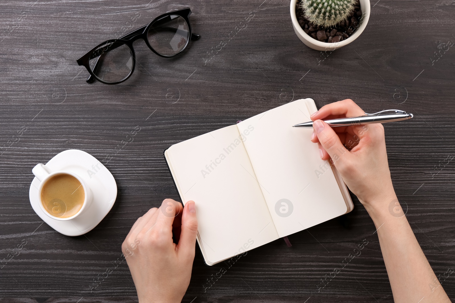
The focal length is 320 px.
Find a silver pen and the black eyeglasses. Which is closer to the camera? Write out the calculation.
Silver pen: at (364, 119), depth ≈ 32.2 cm
Black eyeglasses: at (122, 50), depth ≈ 41.9 cm
Comparison: 32.2 < 41.9
Closer to the camera: silver pen
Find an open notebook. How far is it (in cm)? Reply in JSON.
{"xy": [257, 181], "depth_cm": 38.5}
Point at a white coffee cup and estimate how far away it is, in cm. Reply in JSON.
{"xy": [49, 174], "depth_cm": 36.7}
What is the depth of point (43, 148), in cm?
42.0
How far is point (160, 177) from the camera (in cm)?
41.8
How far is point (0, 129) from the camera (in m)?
0.42
